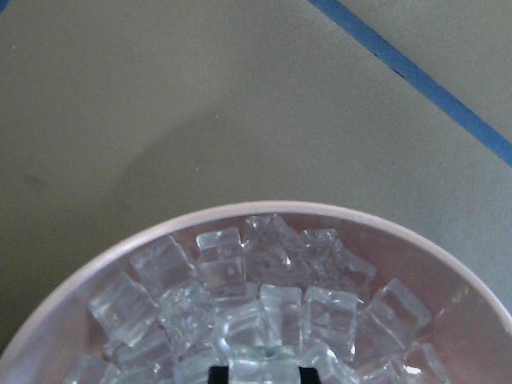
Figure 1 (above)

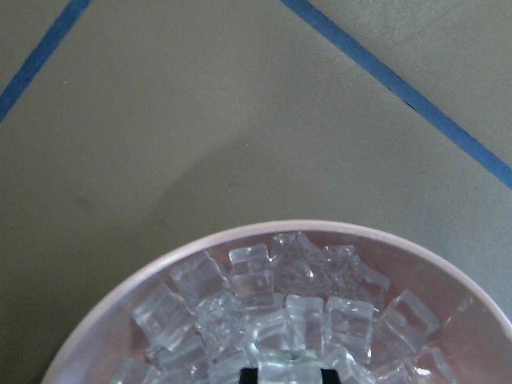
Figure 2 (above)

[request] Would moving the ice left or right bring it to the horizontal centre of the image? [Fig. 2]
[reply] Right
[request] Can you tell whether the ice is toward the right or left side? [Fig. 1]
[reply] Left
